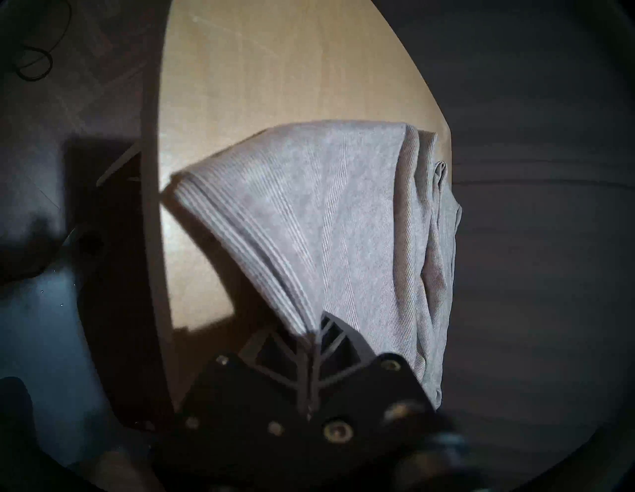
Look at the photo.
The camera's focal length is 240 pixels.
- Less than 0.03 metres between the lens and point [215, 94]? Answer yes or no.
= No.
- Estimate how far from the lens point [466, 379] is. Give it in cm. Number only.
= 96.7
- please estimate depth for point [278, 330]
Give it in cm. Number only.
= 9.8
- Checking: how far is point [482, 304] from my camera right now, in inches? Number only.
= 36.2
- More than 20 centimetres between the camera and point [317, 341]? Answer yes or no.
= No.
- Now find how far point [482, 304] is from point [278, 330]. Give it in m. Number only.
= 1.111
